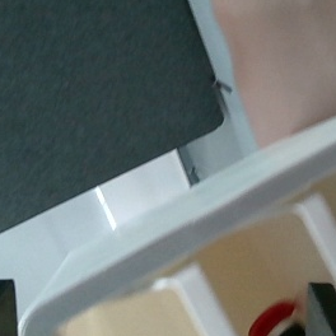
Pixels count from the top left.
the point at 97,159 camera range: 277.6 cm
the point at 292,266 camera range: 30.3 cm
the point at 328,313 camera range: 13.2 cm
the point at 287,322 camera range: 32.2 cm
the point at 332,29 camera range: 41.3 cm
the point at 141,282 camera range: 20.5 cm
